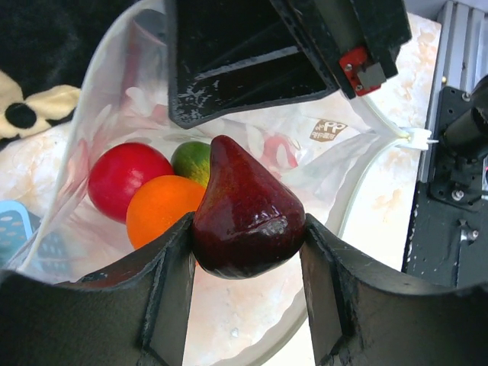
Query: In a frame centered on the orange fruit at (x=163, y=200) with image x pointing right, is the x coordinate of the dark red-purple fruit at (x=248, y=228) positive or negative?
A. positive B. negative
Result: A. positive
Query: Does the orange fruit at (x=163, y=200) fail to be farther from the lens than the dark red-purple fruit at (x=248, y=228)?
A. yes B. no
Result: B. no
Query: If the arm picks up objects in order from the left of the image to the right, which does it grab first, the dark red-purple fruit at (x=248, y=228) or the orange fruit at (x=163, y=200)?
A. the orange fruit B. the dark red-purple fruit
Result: A. the orange fruit
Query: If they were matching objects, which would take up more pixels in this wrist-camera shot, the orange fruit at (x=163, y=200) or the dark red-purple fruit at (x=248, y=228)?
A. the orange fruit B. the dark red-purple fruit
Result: B. the dark red-purple fruit
